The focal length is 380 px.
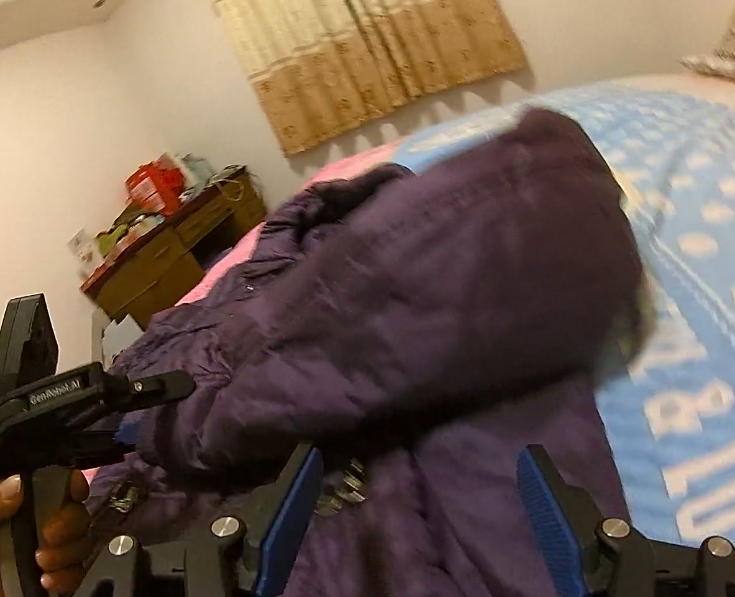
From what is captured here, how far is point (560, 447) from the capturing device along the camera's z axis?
0.393 ft

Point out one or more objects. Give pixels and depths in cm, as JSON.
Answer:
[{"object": "wooden desk", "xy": [166, 253], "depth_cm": 166.2}, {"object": "blurred sleeve", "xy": [464, 272], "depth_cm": 14.3}]

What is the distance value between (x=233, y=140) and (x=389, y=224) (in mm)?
2537

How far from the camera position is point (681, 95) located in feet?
1.786

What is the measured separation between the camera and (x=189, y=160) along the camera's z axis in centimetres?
225.6

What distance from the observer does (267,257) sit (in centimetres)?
46.6

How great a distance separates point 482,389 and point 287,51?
2.324m

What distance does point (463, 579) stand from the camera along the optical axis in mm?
90

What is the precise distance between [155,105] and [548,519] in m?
3.075

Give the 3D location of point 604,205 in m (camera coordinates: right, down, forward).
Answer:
(0.103, -0.045, 0.143)

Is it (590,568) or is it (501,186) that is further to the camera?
(501,186)

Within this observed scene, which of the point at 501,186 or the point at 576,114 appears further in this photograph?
the point at 576,114

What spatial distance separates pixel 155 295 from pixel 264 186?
1145 millimetres

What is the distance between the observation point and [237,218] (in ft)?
7.203

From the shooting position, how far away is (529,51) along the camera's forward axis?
62.73 inches

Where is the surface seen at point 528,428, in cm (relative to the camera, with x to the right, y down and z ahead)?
(6.2, 5.0, 13.2)

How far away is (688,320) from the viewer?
0.145 metres

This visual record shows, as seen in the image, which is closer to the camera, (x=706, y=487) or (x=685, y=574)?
(x=685, y=574)
